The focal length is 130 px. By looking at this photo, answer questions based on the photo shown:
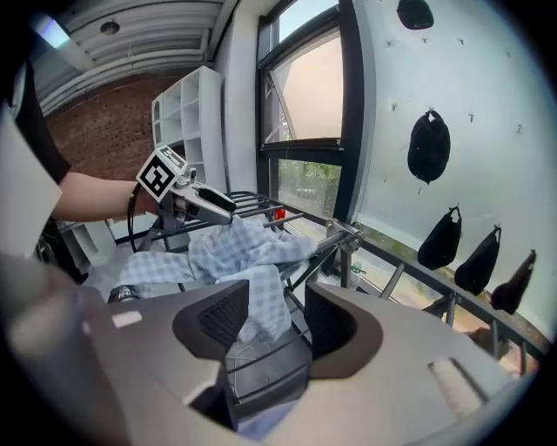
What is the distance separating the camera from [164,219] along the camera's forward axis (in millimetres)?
209

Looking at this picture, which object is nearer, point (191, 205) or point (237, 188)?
point (191, 205)

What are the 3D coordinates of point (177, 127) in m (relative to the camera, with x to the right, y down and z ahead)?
(-1.233, -1.113, 1.219)

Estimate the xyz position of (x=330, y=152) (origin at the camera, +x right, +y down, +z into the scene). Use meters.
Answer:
(0.273, -0.324, 0.601)

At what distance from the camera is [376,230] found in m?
0.541

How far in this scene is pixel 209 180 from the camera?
116.2 cm

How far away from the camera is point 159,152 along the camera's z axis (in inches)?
6.16

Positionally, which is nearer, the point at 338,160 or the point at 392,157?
the point at 392,157

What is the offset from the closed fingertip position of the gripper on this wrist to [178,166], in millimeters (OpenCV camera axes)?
(-158, -138, 79)

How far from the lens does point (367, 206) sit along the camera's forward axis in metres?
0.558

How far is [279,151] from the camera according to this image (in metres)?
0.963

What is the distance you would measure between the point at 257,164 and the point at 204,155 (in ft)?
1.624

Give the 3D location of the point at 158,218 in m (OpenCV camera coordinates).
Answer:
(-0.231, 0.002, 0.209)

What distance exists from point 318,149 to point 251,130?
2.445 feet

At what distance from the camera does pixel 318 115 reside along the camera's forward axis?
0.678 meters

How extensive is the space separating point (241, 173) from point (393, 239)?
47.99 inches

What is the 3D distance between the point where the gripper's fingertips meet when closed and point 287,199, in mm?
1109

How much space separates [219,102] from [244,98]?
308 millimetres

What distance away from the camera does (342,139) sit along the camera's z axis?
1.642 feet

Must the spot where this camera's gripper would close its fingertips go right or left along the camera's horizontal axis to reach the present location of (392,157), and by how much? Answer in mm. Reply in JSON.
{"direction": "right", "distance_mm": 479}

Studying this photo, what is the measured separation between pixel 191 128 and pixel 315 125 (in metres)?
1.217

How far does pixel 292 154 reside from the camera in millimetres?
847

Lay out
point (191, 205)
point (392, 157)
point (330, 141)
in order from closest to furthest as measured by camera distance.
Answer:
point (191, 205) → point (392, 157) → point (330, 141)

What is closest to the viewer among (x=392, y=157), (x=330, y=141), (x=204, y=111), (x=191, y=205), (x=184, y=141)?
(x=191, y=205)

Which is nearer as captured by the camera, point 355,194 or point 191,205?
point 191,205

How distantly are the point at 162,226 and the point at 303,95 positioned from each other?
3.520 ft
